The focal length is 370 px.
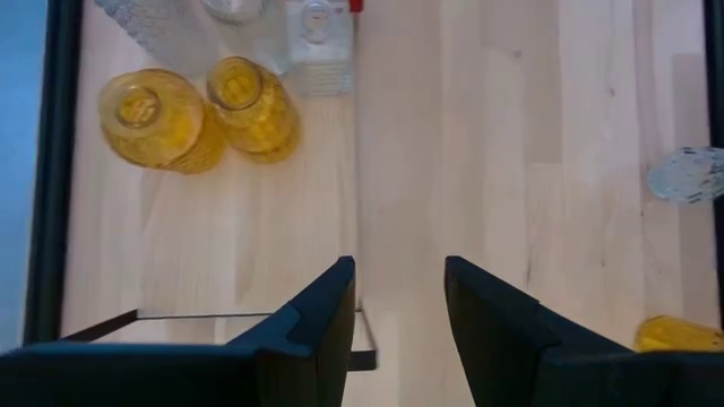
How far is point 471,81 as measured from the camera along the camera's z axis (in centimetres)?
41.3

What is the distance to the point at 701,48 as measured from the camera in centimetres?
44.4

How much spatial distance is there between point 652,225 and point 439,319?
0.900ft

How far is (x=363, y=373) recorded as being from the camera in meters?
0.377

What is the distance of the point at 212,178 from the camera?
1.085 feet

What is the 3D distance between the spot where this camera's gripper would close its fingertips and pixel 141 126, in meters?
0.213

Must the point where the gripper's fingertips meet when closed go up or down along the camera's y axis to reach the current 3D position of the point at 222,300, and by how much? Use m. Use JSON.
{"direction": "down", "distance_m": 0.063}

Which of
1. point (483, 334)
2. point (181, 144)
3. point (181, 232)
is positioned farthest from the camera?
point (181, 232)

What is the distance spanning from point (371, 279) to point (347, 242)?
68mm

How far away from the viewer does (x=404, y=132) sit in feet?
1.316

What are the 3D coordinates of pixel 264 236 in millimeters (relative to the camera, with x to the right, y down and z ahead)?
(-91, 27, 331)

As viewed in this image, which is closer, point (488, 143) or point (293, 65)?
point (293, 65)

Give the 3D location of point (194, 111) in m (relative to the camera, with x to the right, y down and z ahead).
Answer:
(-0.120, -0.068, 0.256)

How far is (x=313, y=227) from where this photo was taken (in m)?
0.336

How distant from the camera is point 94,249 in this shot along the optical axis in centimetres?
35.6

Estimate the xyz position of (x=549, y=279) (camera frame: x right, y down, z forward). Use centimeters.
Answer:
(20.4, 8.1, 40.4)

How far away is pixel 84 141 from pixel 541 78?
496mm

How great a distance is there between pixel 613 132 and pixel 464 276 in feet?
1.446

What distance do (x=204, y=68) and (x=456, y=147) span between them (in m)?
0.266

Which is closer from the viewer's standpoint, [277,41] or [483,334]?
[483,334]

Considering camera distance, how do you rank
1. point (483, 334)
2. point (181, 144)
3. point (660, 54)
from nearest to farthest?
point (483, 334) → point (181, 144) → point (660, 54)

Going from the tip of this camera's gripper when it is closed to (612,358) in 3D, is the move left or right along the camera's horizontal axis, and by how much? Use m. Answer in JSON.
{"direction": "right", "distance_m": 0.020}

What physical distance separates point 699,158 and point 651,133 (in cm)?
6.5

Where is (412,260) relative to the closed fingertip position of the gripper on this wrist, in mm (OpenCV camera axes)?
(40, 38, 282)

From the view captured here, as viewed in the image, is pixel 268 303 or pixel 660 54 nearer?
pixel 268 303

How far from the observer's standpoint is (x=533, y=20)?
1.399 feet

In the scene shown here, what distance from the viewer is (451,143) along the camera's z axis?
0.406 m
